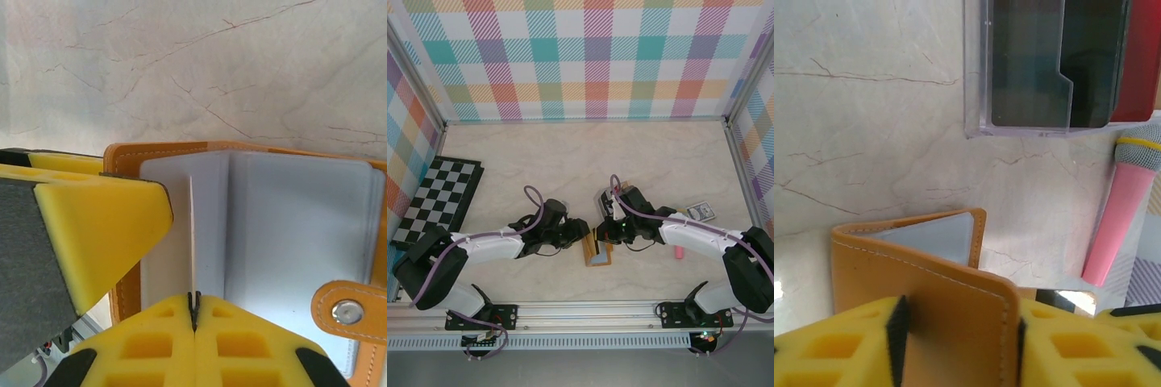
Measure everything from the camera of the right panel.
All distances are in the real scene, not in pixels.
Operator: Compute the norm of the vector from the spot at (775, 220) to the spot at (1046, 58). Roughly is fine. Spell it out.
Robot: Five inches.
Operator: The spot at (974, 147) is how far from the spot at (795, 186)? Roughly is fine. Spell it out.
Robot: Four inches.
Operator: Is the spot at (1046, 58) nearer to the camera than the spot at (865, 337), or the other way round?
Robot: The spot at (865, 337).
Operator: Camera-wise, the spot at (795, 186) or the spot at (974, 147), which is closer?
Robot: The spot at (795, 186).
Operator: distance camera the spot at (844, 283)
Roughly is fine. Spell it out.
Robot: Four inches.
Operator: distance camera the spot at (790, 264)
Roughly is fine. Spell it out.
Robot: Four inches.
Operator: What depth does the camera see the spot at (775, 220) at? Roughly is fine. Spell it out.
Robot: Four inches.
